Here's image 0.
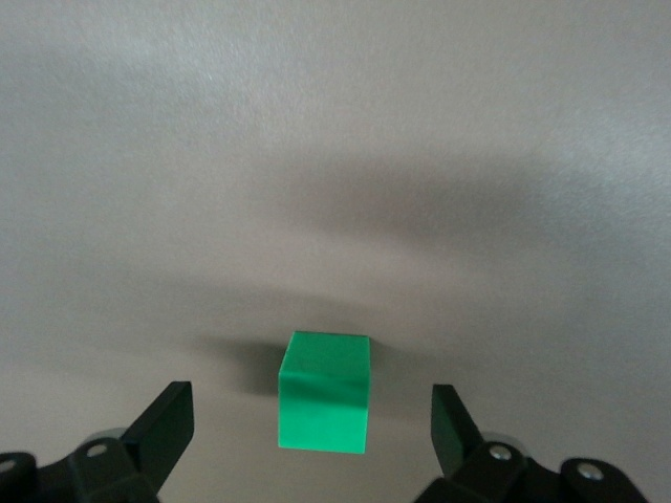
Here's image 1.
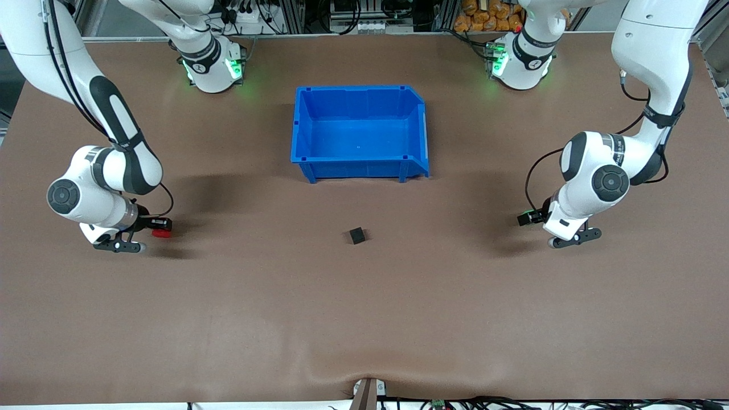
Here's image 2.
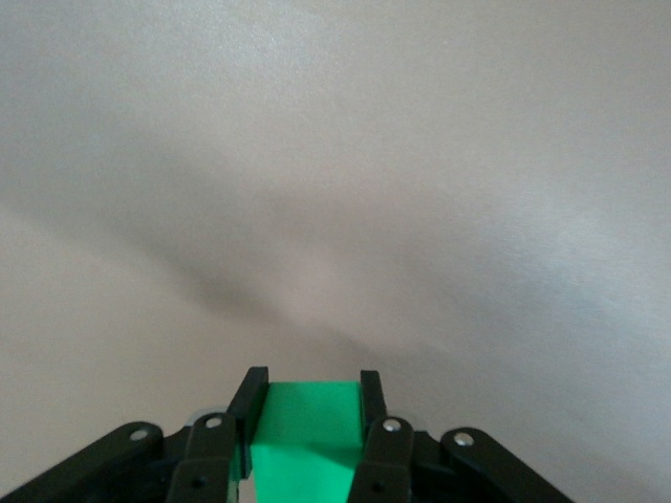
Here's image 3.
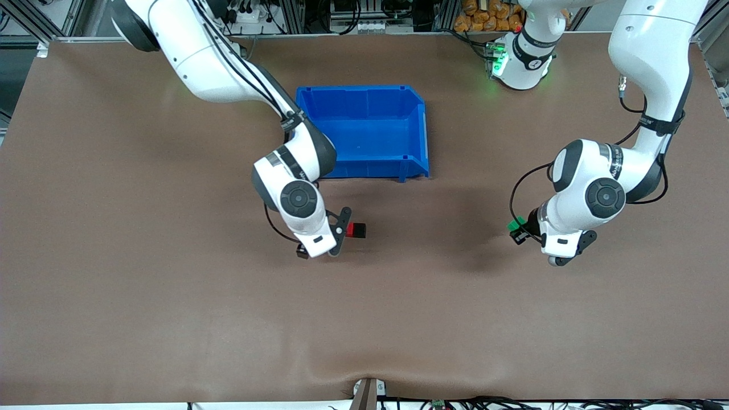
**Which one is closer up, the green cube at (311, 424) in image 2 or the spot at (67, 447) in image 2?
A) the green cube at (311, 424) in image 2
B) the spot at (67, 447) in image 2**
A

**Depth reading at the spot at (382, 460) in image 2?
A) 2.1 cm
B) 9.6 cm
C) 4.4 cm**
B

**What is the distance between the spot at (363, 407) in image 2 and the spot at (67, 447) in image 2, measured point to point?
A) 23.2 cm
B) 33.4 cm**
A

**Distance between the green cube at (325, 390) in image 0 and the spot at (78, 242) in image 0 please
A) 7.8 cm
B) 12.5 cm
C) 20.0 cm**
B

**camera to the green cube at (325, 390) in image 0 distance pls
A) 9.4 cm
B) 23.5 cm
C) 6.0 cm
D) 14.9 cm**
D

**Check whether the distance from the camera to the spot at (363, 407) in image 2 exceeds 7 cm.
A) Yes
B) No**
A

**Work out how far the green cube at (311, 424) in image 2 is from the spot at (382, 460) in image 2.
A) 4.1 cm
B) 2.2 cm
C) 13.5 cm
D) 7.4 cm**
A

